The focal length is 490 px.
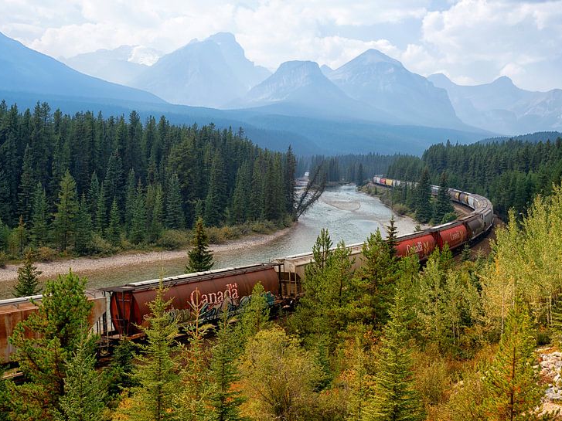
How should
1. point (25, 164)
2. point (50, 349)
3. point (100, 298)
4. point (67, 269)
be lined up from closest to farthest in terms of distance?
point (50, 349) < point (100, 298) < point (67, 269) < point (25, 164)

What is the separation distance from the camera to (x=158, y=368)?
51.7 feet

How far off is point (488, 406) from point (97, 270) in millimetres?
58765

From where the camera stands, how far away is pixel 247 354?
2545cm

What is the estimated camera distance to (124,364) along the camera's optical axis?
24.7 meters

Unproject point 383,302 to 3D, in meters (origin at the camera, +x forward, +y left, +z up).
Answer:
(30.78, -6.40, -5.78)

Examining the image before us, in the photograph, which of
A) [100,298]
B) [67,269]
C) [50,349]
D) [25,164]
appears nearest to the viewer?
[50,349]

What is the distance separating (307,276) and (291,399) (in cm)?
1464

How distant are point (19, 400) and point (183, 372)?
21.6ft

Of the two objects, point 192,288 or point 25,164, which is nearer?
point 192,288

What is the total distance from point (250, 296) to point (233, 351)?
8493 mm

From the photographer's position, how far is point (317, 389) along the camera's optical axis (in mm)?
26122

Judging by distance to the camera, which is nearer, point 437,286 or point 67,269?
point 437,286

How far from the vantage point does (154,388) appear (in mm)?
15621

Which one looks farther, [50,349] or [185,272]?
[185,272]

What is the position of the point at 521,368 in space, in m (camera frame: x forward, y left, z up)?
(15.61, -7.61, -5.02)

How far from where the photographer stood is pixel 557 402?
63.5ft

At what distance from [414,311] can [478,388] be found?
39.6ft

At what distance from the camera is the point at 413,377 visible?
23463 millimetres

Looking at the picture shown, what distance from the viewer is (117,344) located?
92.9 ft

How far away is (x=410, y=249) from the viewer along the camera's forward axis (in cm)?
4934

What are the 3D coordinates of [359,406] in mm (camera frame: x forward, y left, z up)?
(19113, -3044, -7667)

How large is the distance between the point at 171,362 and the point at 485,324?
80.5 feet
